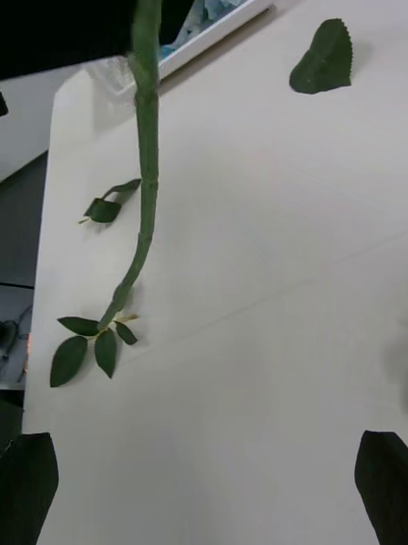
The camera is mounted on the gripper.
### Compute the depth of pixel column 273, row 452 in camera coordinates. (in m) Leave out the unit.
0.268

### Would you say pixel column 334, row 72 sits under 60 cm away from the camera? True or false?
true

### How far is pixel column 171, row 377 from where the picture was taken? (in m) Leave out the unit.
0.344

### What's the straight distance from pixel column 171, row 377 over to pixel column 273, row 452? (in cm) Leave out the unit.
12.1

